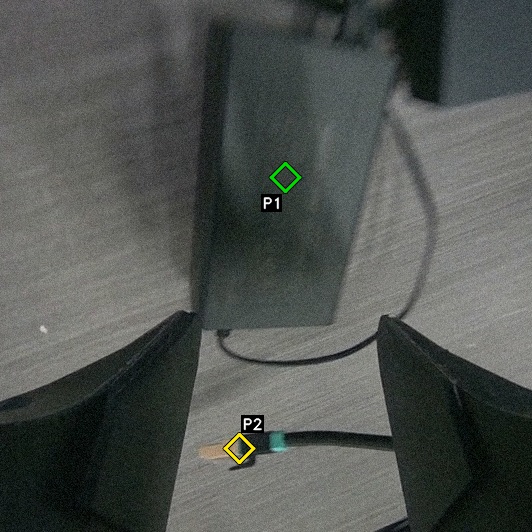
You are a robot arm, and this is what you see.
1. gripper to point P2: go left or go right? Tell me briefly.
Confirmed: left.
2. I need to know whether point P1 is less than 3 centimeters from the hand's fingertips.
No.
